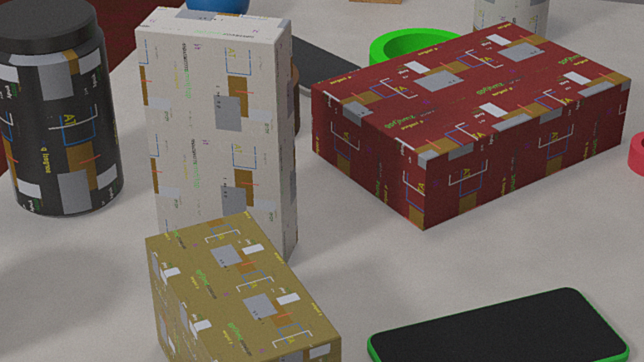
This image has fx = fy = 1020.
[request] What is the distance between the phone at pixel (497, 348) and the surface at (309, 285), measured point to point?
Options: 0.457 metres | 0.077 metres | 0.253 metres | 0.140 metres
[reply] 0.140 metres
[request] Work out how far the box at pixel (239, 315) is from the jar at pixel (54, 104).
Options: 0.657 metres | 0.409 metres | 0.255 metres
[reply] 0.255 metres
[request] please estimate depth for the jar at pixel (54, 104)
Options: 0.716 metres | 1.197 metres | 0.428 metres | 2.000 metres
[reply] 0.716 metres
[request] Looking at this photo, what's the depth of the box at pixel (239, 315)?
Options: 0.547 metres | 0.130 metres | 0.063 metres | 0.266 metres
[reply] 0.547 metres
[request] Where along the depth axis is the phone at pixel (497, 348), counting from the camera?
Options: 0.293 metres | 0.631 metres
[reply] 0.631 metres
